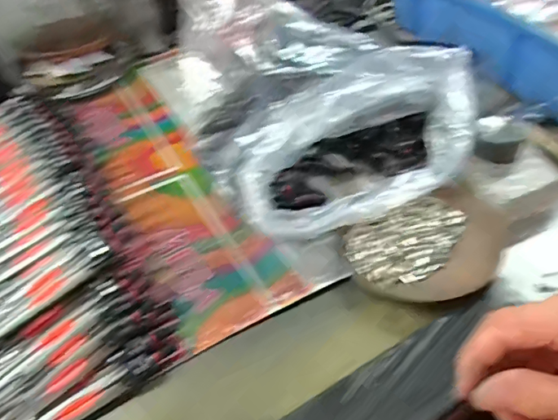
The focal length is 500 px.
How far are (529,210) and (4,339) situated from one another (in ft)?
1.240

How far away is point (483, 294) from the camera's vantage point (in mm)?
323

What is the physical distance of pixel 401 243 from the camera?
0.355m

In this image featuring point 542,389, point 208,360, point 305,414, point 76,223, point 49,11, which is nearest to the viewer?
point 542,389

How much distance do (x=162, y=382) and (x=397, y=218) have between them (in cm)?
19.9

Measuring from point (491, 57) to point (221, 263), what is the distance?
1.232 ft

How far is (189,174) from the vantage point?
0.455 meters

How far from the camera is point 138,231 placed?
0.407 meters

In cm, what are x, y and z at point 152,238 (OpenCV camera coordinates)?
(-10.1, 2.3, 40.0)

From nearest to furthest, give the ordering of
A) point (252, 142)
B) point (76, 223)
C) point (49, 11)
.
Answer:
point (76, 223) < point (252, 142) < point (49, 11)

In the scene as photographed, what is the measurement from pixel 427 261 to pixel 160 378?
195 millimetres

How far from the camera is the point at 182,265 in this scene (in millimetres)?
377

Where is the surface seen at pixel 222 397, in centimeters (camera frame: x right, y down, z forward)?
(-3.5, 11.6, 30.5)

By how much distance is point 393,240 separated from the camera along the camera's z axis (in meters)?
0.356

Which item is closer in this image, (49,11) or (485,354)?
(485,354)

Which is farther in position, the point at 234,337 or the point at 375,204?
the point at 375,204

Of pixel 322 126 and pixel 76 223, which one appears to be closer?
pixel 76 223

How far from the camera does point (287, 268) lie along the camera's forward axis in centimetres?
36.3

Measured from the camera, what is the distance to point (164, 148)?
49.4cm

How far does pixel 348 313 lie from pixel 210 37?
29.7cm

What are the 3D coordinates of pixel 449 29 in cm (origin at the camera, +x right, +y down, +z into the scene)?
(19.2, -20.2, 56.1)

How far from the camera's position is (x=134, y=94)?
575 millimetres

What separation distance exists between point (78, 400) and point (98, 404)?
0.012 m
